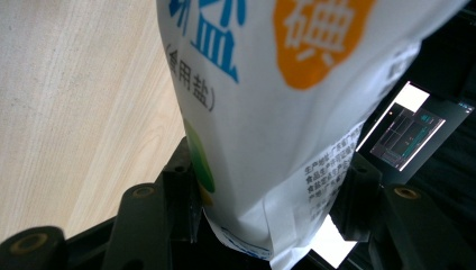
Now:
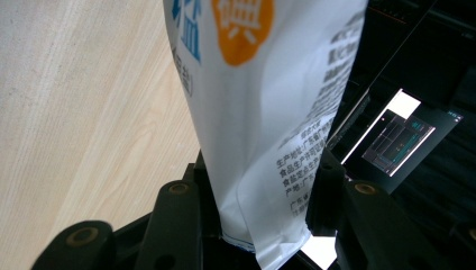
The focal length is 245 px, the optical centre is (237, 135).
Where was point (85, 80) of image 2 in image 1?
[90, 86]
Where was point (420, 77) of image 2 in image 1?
[428, 68]
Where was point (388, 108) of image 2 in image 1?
[396, 102]
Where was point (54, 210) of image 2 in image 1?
[63, 221]
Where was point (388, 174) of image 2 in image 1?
[398, 169]
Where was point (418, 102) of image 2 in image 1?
[426, 95]
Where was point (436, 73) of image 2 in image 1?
[444, 64]
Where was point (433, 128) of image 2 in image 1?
[444, 121]
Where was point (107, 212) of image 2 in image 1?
hidden
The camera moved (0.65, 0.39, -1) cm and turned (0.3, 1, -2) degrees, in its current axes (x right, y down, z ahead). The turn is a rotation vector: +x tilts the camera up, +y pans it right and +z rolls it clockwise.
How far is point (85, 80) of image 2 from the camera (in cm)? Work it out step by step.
In image 1: (90, 86)
Lens distortion: small
Without the rotation = (90, 86) rotated by (-0.3, -1, 2) degrees = (86, 82)
Shift in y = 82 - 80 = 2 px, too small to triangulate
Depth ≈ 18.7 cm
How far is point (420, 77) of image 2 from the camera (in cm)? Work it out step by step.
In image 1: (428, 68)
Lens distortion: small
Without the rotation = (428, 68) rotated by (-0.3, -1, 2) degrees = (423, 77)
Shift in x = 423 - 420 = 3 px, too small to triangulate
Depth ≈ 121.0 cm
